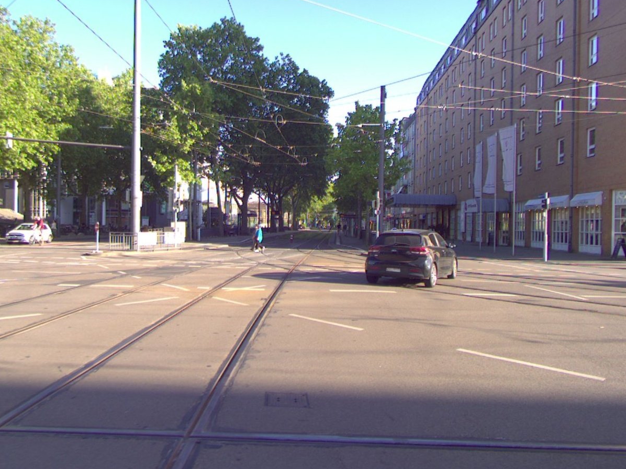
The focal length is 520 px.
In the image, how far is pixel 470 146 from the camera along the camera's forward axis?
6307cm

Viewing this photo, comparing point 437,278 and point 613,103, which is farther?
point 613,103

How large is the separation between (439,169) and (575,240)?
43.5 metres

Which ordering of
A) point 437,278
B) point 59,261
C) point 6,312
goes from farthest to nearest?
point 59,261, point 437,278, point 6,312

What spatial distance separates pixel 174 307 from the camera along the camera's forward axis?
850 cm

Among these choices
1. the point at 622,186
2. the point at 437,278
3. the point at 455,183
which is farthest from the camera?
the point at 455,183

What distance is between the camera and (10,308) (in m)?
7.65

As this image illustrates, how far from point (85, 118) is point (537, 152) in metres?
42.7

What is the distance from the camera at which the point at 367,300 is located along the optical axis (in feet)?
33.1

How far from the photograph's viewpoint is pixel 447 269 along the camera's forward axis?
49.4ft

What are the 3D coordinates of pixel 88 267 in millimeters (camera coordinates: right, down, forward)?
(-6763, 965, 14907)

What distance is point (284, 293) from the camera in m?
10.7

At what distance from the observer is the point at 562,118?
39554 millimetres

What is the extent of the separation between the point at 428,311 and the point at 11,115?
35.3 meters

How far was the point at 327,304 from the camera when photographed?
9.38 meters

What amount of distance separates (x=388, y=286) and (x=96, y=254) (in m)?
13.0

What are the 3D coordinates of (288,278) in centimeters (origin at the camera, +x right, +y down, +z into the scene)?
(-67, 111, 1373)

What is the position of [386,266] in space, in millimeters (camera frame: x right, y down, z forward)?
(1800, 781, 13627)

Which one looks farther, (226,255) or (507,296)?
(226,255)

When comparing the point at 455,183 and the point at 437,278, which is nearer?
the point at 437,278

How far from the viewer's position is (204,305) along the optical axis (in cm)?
870

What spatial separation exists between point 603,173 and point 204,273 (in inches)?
1128

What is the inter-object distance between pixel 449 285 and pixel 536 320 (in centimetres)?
455
